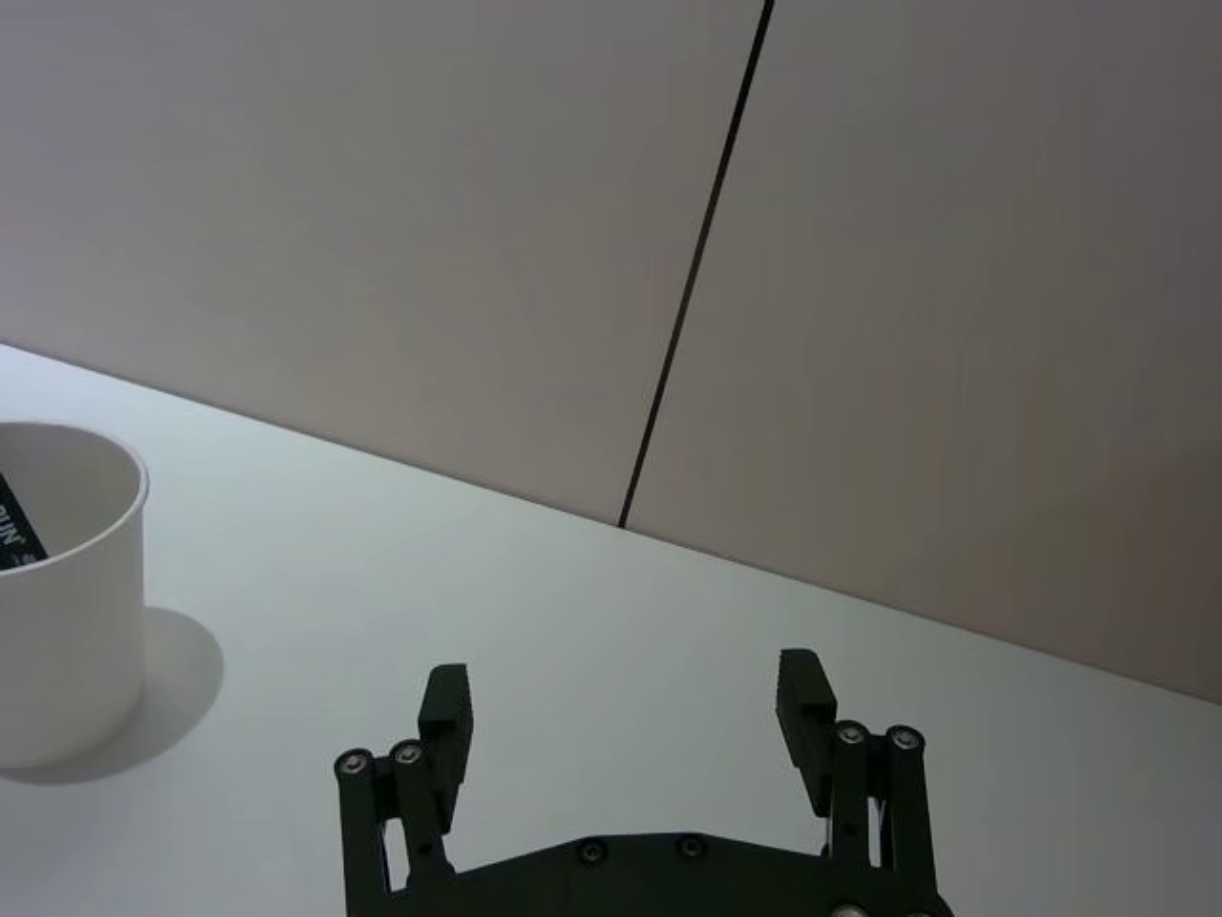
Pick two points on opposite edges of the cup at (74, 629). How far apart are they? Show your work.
Real size ≈ 12.9 cm
Edge pixels: (74, 428), (74, 755)
Size in the image = 755 - 428 = 327 px
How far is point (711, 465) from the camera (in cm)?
45.7
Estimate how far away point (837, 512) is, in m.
0.456
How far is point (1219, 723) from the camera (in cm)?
46.2
